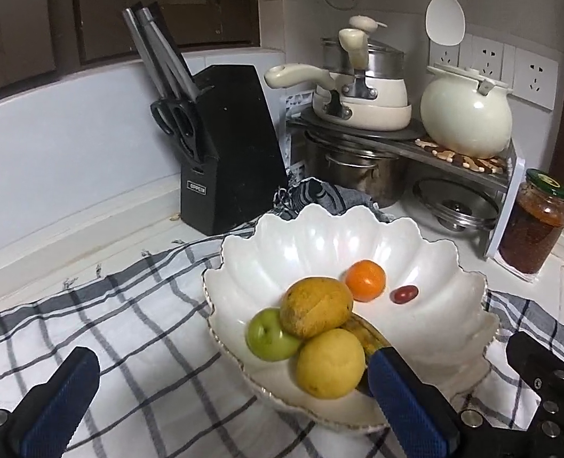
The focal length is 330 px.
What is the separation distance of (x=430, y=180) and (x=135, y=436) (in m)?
0.599

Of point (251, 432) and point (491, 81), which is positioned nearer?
point (251, 432)

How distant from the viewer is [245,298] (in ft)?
1.073

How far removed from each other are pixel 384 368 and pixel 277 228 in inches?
11.50

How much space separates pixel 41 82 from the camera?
12.30 inches

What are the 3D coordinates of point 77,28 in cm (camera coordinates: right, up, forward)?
(-27.8, 30.2, 34.0)

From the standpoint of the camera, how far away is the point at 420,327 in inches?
12.62

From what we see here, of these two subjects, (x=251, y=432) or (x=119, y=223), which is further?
(x=119, y=223)

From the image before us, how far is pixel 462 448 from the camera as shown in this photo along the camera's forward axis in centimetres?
5.8

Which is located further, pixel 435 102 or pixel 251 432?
pixel 435 102

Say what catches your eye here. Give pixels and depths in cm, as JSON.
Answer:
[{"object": "white bowl", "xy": [441, 278], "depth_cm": 34.4}, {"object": "checked cloth", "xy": [152, 427], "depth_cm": 22.0}]

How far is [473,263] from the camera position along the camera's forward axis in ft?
1.439

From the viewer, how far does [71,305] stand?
12.82 inches

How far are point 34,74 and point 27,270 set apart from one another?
0.876 ft

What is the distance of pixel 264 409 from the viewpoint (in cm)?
24.7

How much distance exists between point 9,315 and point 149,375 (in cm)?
21.2

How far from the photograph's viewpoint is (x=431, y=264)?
0.359m

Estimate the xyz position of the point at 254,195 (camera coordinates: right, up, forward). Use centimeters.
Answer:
(-4.0, 4.9, 47.9)
